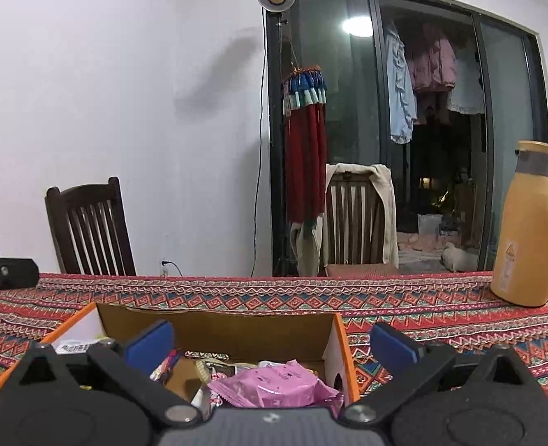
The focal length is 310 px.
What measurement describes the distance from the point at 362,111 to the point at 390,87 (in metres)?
0.488

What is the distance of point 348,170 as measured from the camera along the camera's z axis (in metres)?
1.541

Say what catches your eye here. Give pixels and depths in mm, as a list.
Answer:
- tall mustard-yellow thermos jug (528,225): 410 mm
- crinkled pink foil snack packet (271,384): 216 mm
- patterned red tablecloth (415,304): 479 mm

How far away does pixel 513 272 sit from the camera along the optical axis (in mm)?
437

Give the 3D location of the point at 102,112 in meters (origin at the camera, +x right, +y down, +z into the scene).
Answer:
(-0.675, -0.457, 1.028)

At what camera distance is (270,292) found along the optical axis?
1.833 ft

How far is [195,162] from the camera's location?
1.846 meters

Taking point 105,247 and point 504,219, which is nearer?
point 504,219

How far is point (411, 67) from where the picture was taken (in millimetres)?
2433

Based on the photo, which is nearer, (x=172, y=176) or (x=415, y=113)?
(x=172, y=176)

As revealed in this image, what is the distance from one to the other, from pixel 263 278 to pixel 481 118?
3.728 m

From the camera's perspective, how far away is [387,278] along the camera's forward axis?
23.94 inches

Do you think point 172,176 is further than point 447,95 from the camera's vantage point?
No

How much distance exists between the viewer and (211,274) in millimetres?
1978

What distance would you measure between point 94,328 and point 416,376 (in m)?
0.408

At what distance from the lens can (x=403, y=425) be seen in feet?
0.151

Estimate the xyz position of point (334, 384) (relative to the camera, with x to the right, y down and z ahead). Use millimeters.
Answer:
(60, 157, 265)

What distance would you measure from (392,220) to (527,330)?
4.008 ft
